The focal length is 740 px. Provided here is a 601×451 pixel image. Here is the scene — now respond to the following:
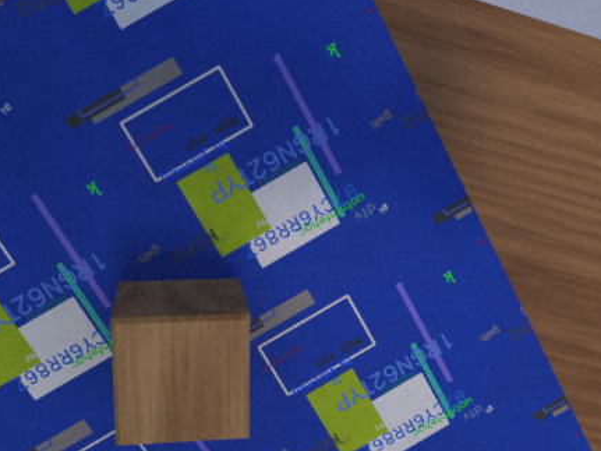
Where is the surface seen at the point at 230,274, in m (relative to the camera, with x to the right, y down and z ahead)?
(-0.019, 0.014, 0.206)

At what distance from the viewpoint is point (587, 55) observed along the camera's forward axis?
0.779 feet

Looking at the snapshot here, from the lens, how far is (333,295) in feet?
0.696

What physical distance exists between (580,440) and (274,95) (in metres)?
0.146

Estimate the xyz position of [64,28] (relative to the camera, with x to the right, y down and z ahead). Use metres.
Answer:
(-0.059, -0.049, 0.185)

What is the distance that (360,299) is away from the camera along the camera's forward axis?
0.701 feet

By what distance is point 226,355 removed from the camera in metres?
0.176

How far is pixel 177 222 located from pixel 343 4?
7.2cm

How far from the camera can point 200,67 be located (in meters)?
0.193

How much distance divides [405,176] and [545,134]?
61 mm

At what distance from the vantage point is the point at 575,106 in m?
0.240

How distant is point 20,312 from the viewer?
0.198m

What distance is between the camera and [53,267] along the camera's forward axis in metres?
0.197
